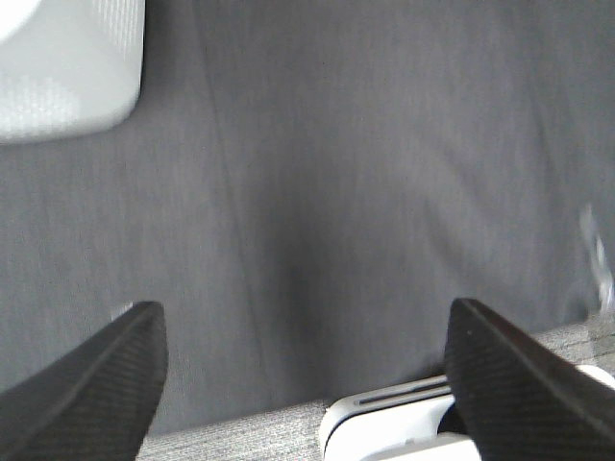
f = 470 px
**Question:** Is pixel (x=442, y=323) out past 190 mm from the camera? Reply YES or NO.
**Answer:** YES

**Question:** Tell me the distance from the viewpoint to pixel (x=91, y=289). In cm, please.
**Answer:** about 39.1 cm

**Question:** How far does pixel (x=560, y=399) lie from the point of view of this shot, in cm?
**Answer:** about 7.5 cm

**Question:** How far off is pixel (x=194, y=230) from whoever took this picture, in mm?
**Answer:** about 402 mm

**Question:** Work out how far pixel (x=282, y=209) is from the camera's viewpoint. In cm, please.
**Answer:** about 40.8 cm

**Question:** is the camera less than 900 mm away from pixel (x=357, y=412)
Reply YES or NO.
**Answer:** YES

